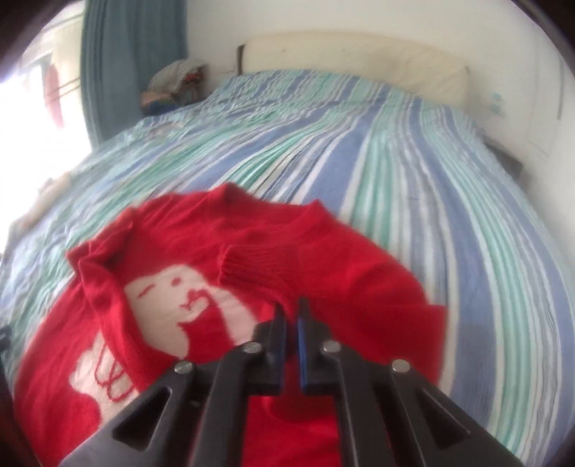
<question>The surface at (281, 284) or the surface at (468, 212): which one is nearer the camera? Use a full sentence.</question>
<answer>Between the surface at (281, 284) and the surface at (468, 212), the one that comes first in depth is the surface at (281, 284).</answer>
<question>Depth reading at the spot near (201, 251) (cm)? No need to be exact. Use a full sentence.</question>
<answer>The spot near (201, 251) lies at roughly 22 centimeters from the camera.</answer>
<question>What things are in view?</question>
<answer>Bed, striped bedding, red patterned cloth, headboard, curtain, black gripper</answer>
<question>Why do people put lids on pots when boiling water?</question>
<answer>A lid keeps the heat in, so the water boils faster.</answer>
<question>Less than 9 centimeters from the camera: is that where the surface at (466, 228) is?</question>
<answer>no</answer>
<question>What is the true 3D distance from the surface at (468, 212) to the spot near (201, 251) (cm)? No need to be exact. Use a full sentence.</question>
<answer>The distance from the surface at (468, 212) to the spot near (201, 251) is 38 centimeters.</answer>
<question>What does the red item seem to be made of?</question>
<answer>It seems to be made of soft fabric.</answer>
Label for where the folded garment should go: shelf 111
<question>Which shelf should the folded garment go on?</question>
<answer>The folded garment should go on shelf 111.</answer>
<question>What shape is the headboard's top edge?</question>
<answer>Gently curved</answer>
